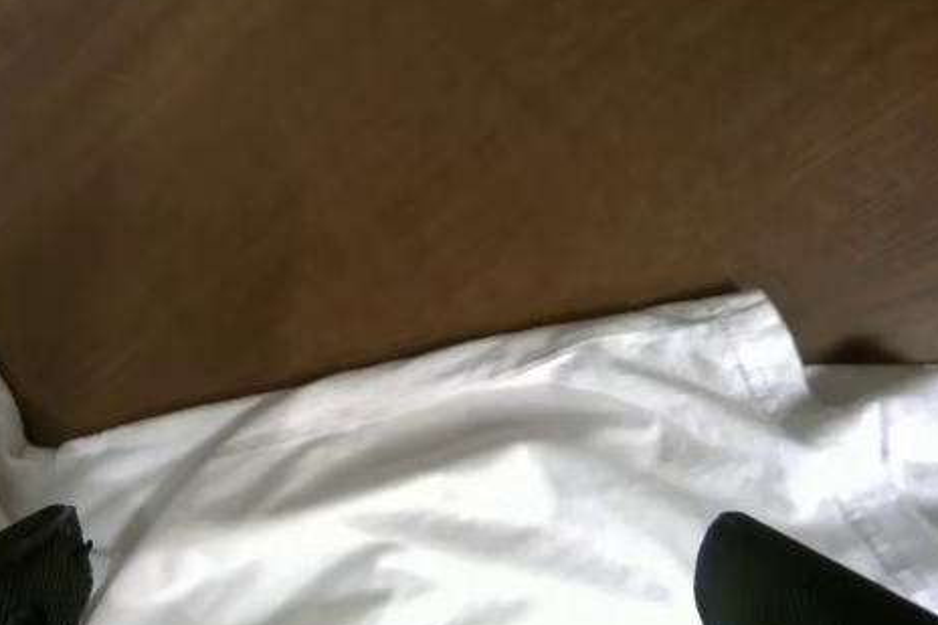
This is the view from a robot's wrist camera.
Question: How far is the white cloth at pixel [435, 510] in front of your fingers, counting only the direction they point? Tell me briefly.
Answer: Around 14.6 cm forward.

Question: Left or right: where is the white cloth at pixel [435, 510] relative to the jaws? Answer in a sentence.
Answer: The answer is right.

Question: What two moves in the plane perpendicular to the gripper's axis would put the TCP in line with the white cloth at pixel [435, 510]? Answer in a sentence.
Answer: Move the gripper 1.8 cm right and 12.6 cm down.

